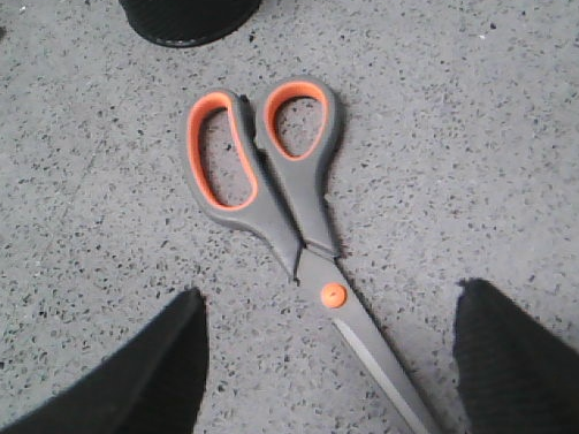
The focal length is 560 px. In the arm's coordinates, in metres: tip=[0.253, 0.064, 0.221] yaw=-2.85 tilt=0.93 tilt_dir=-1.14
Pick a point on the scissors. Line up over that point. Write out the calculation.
Scissors: pixel (283, 211)
Going straight down, the gripper lands at: (392, 410)
Error right in the image ≈ -0.040 m
Error up in the image ≈ 0.080 m
Image right, in the arm's axes = (cos(yaw), sin(yaw)) = (cos(-2.85), sin(-2.85)) = (-0.958, -0.287)
Image up, in the arm's axes = (-sin(yaw), cos(yaw)) = (0.287, -0.958)
Move = error right · image right + error up · image up = -0.040 · (-0.958, -0.287) + 0.080 · (0.287, -0.958) = (0.061, -0.065) m
New position = tip + move = (0.253, 0.064) + (0.061, -0.065) = (0.314, -0.001) m
Length of the move = √(0.061² + (-0.065)²) = 0.089 m
Lined up before moving (within 0.02 m)? 0.089 ≥ 0.02, so no
